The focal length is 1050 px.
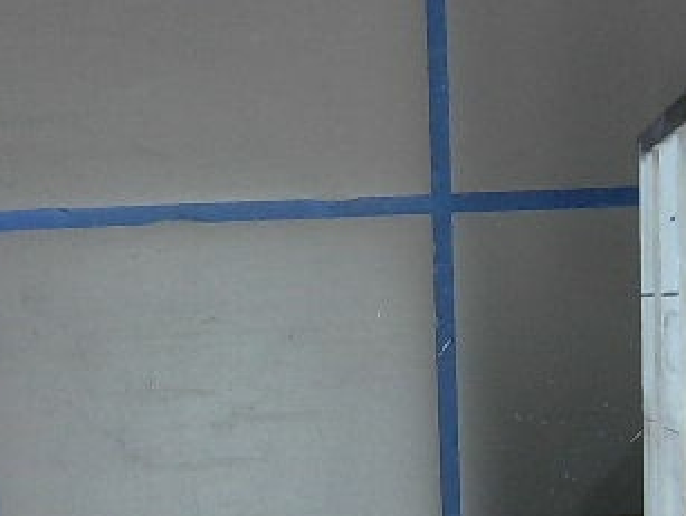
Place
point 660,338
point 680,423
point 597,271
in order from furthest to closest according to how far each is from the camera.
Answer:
point 597,271 > point 660,338 > point 680,423

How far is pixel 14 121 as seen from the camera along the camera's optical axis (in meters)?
0.538

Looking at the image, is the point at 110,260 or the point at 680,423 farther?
the point at 110,260

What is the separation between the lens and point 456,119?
0.521 meters

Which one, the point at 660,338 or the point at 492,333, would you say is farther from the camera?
the point at 492,333

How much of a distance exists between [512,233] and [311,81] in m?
0.125

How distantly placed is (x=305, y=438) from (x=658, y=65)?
0.844 feet

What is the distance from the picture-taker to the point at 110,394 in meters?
0.540

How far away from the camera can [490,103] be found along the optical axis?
0.519 metres

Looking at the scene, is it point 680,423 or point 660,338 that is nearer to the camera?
point 680,423

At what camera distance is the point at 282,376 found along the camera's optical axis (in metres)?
0.532

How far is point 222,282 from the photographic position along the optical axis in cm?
53.3

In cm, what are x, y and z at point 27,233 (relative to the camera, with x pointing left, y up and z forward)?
(15.8, 1.2, 54.0)

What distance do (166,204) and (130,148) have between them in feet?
0.107

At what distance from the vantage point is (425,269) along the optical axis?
525 mm

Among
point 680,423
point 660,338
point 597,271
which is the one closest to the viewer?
point 680,423

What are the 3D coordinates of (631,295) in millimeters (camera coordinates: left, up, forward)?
(-145, -19, 518)

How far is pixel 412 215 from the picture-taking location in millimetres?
524

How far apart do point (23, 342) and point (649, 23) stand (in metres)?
0.352

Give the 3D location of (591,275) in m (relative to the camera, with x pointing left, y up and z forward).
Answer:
(-0.125, -0.009, 0.519)

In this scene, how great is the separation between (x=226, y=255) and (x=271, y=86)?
8.8 centimetres

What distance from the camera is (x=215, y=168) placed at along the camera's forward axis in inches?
20.91

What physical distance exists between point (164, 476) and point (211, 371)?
0.197 ft
